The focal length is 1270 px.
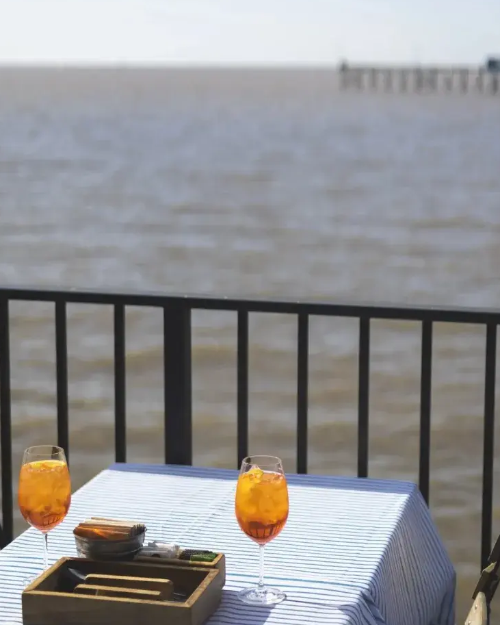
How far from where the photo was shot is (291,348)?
34.7ft

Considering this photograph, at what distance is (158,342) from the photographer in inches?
429

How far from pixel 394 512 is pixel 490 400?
691 mm

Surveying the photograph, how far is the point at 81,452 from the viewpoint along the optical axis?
7.91 metres

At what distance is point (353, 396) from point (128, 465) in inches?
263

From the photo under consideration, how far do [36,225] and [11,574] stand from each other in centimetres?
1886

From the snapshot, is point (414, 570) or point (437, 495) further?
point (437, 495)

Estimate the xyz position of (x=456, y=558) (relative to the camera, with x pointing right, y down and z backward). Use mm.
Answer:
(986, 1172, -6041)

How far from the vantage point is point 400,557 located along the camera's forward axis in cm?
216

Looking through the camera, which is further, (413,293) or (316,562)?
(413,293)

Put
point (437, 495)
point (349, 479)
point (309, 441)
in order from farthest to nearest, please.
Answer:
point (309, 441) → point (437, 495) → point (349, 479)

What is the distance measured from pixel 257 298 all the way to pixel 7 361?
0.66m

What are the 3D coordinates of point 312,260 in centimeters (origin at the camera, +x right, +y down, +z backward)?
(81, -68, -1669)

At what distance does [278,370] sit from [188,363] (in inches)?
276

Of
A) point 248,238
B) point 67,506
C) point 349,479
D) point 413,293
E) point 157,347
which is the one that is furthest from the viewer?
point 248,238

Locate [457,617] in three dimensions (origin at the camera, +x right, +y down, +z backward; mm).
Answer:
(878, 1288, -5339)

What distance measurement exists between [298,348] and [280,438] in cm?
551

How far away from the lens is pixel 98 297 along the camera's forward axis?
3.06 meters

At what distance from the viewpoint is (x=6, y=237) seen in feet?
62.1

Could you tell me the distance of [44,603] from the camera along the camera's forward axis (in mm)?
1731

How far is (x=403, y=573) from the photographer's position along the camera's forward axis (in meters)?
2.16

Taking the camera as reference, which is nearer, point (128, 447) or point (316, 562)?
point (316, 562)

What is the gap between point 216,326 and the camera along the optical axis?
11.4 m
